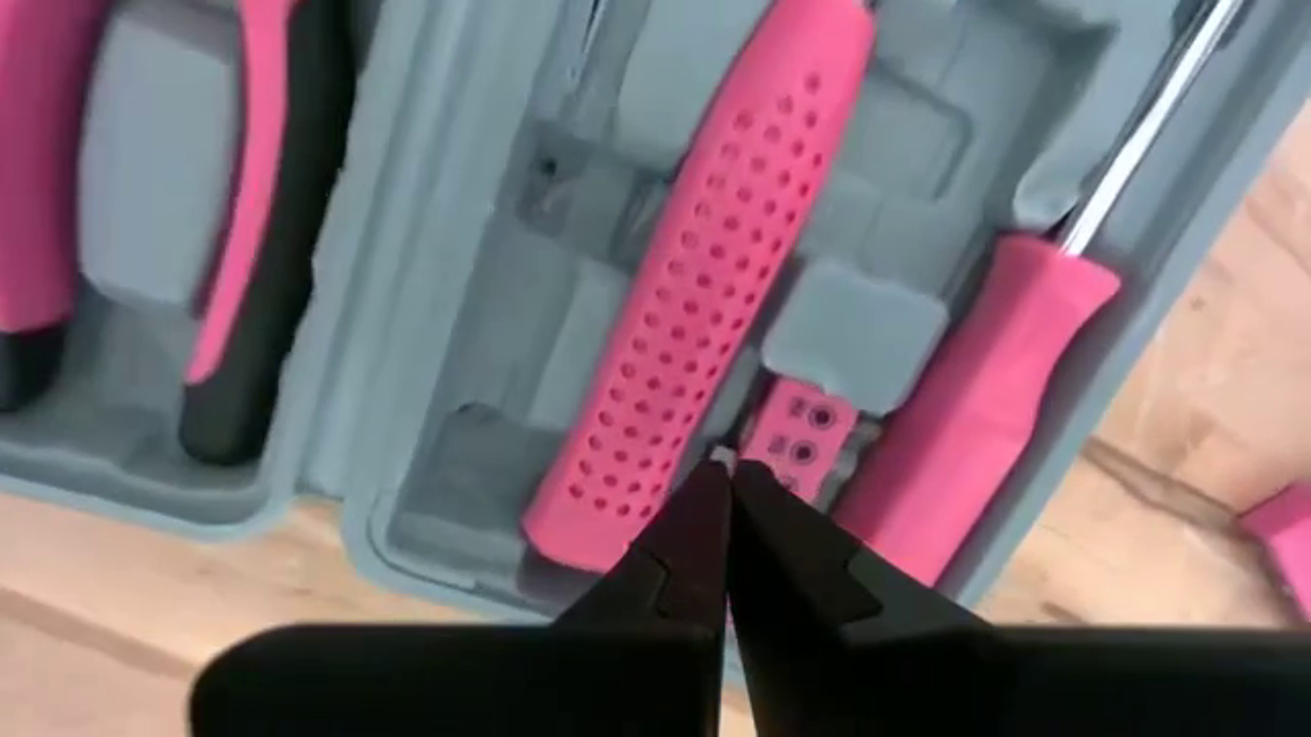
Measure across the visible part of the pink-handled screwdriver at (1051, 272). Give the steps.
Physical size: about 2.0 cm
Edges: (1000, 240), (1103, 304)
Apparent size = sqrt((1103 - 1000)^2 + (304 - 240)^2) = 121 px
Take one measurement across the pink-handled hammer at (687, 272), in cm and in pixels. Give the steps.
Physical size: about 2.1 cm
Edges: (646, 254), (760, 305)
Apparent size = sqrt((760 - 646)^2 + (305 - 254)^2) = 125 px
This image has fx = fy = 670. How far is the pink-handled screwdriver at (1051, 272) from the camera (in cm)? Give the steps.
Depth = focal length * physical size / apparent size = 670 * 2.0 / 121 = 11.1 cm
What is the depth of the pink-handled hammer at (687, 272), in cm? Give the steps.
Depth = focal length * physical size / apparent size = 670 * 2.1 / 125 = 11.3 cm
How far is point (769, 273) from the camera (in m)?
0.108
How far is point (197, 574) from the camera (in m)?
0.140
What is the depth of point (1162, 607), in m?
0.166
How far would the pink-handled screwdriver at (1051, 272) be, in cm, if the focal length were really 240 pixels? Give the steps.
Depth = focal length * physical size / apparent size = 240 * 2.0 / 121 = 4.0 cm
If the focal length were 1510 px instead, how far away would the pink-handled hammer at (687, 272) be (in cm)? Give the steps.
Depth = focal length * physical size / apparent size = 1510 * 2.1 / 125 = 25.4 cm
